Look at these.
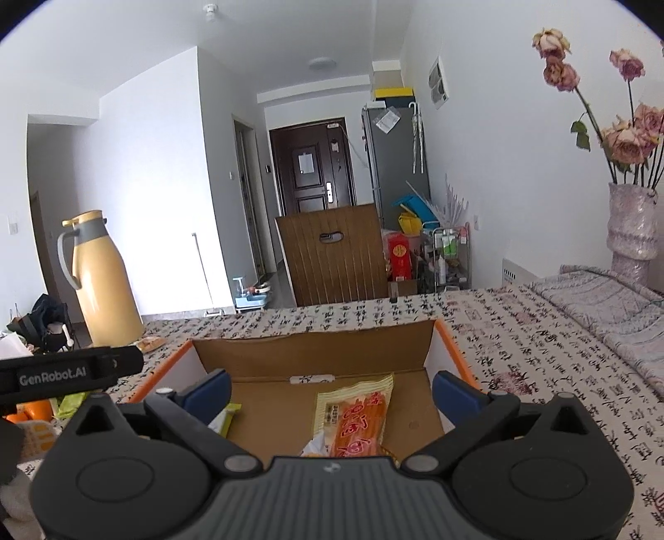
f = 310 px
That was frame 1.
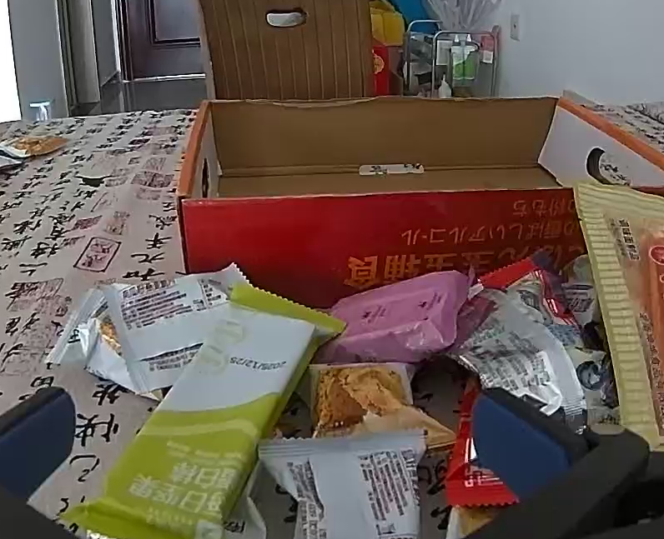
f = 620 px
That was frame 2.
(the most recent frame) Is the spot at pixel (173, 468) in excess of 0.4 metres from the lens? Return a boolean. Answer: false
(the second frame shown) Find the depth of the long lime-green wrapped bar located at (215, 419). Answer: about 0.218 metres
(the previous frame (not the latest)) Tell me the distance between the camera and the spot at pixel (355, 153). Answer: about 4.256 metres
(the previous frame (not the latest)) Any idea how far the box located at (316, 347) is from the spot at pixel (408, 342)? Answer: about 0.113 metres
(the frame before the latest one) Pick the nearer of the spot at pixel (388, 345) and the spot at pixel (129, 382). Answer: the spot at pixel (388, 345)
